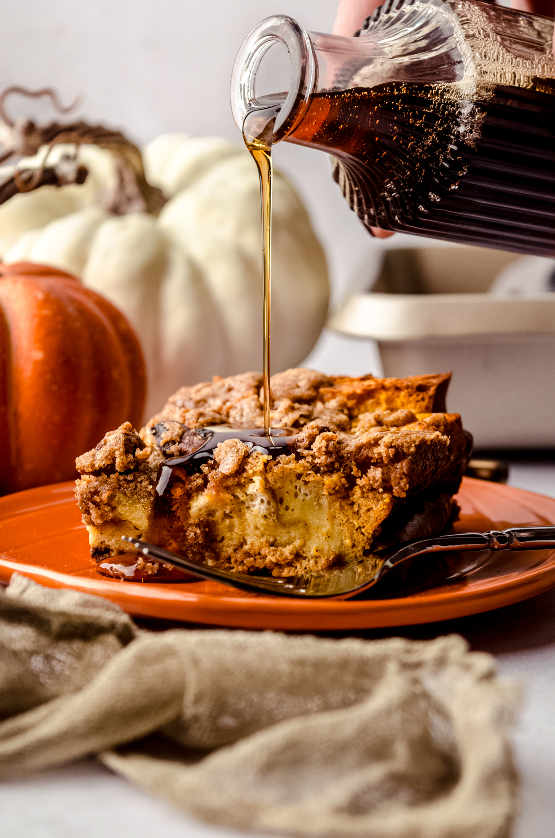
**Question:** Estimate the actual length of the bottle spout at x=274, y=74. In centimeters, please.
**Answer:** 3.5 centimetres.

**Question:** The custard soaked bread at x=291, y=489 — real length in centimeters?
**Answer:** 10.7 centimetres.

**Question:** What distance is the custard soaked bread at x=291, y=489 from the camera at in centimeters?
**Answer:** 34.1 centimetres.

